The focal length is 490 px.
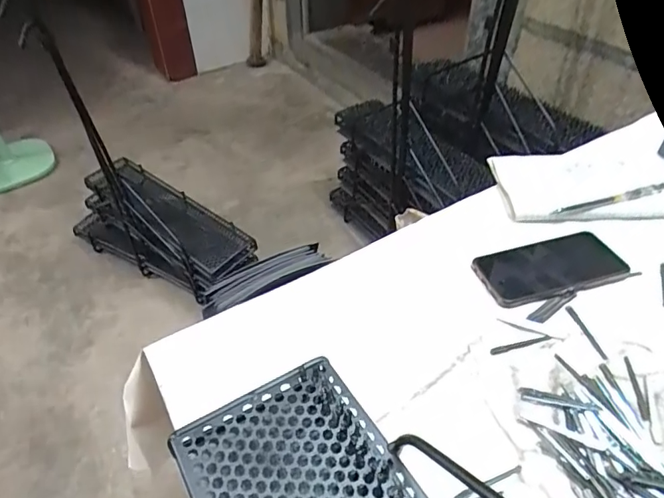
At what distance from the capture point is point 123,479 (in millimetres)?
983

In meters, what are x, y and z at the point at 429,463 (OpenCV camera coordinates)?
(0.081, 0.181, 0.422)

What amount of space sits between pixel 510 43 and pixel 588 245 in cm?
106.9

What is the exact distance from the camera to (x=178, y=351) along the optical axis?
0.525m

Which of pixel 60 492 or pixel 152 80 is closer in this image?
pixel 60 492

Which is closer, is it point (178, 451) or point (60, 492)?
point (178, 451)

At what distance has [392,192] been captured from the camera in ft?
4.656

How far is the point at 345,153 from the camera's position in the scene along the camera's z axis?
1611 millimetres

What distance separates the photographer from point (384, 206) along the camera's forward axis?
147.2 centimetres

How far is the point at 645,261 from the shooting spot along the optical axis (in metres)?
0.626

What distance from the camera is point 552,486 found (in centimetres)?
42.7

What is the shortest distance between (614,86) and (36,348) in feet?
5.175

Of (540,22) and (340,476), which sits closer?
(340,476)

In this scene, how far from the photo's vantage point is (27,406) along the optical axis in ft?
3.572

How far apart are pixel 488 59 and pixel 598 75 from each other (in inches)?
10.64

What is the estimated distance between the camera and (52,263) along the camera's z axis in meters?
1.446

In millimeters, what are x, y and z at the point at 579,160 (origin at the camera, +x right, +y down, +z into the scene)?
(372, -134, 774)

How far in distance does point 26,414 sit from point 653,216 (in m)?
1.272

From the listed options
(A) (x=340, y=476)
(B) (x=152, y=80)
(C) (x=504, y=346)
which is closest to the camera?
(A) (x=340, y=476)

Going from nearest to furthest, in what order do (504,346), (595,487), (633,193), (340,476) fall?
(340,476), (595,487), (504,346), (633,193)

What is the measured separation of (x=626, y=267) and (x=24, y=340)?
131.2cm

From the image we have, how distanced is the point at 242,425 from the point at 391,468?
4.67 inches

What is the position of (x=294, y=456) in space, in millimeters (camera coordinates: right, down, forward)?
(-29, 156, 368)
